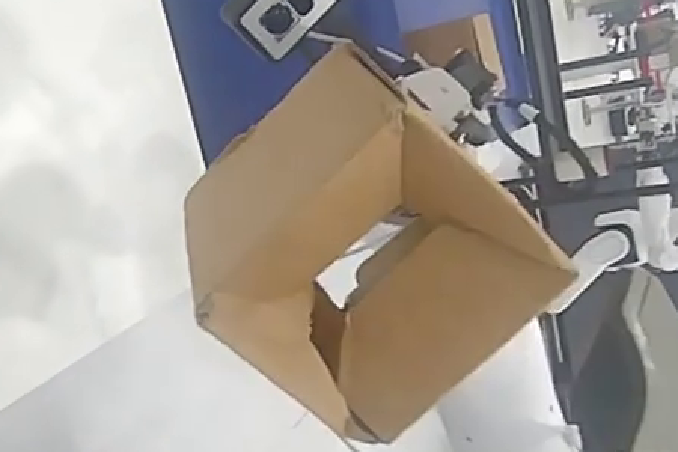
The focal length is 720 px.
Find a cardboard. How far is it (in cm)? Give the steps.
Location: (347, 157)
Edges: (250, 363), (463, 150)
Apparent span = √((463 − 250)² + (363 − 150)²) = 301 px
Actual span ≈ 8.3 cm
Distance from the camera = focal length × actual span / apparent span = 720 × 8.3 / 301 = 19.9 cm
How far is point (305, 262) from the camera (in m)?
0.201
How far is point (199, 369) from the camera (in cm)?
171.8
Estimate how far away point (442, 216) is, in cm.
21.1
